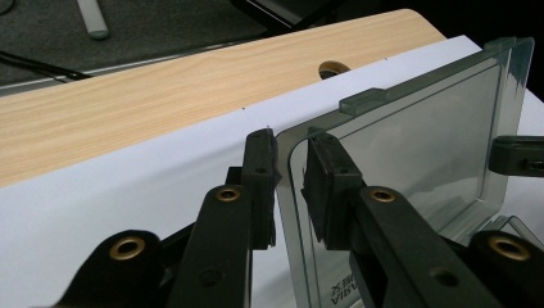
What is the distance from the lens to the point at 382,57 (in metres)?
0.388

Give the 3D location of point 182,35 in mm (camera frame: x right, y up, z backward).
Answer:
(-378, 509, -1191)

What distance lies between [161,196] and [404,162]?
0.556 ft

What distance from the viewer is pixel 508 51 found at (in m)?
0.183

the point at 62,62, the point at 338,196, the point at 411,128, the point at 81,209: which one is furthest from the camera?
the point at 62,62

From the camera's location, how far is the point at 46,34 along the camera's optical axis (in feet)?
3.375

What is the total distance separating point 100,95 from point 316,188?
25.0cm

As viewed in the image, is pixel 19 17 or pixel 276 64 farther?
pixel 19 17

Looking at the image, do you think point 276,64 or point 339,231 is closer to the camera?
point 339,231

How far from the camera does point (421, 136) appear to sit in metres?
0.169

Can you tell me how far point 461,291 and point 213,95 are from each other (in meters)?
0.271

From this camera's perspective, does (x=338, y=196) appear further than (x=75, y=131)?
No

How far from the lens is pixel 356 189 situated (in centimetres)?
8.1

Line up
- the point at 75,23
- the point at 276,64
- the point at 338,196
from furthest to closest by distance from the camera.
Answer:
the point at 75,23 → the point at 276,64 → the point at 338,196

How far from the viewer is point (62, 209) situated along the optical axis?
7.32 inches

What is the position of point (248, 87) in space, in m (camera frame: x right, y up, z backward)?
(-0.024, 0.072, -0.304)

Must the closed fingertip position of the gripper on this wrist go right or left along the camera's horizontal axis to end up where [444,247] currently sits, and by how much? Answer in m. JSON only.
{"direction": "right", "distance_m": 0.025}

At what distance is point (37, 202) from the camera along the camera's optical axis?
0.606 feet

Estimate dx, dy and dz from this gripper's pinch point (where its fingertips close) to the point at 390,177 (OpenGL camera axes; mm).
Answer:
(62, -8, -56)

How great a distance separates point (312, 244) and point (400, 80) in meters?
0.288

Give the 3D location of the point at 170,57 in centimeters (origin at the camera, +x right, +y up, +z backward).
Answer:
(-40.6, 38.9, -111.8)

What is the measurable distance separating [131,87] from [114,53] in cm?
97.2

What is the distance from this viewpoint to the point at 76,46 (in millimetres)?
1034

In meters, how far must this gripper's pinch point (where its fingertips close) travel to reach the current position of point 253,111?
0.160

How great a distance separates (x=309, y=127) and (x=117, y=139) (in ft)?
0.650

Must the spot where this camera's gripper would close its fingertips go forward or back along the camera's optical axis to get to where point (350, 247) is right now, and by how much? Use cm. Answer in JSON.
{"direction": "back", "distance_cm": 3.2}

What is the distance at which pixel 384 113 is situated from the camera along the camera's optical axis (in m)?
0.142
